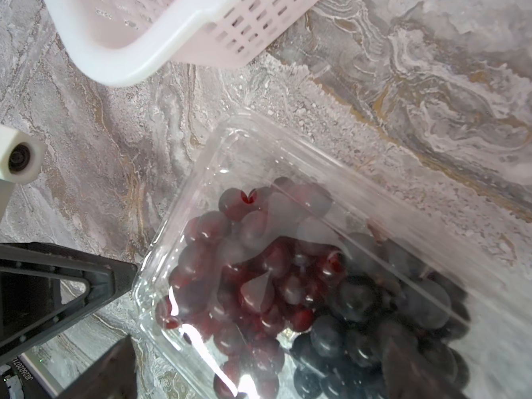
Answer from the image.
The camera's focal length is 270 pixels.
The container at <524, 383> sits on which side of the fingers, left or right? -> With respect to the fingers, the container at <524, 383> is located on the right.
What planar nudge makes the fingers point straight at the white basket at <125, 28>? -> Centering the claw on the white basket means moving it 6.6cm left and 9.9cm up.
How much distance separates the camera from the container at <524, 383>? -> The container at <524, 383> appears at a camera distance of 14.3cm.
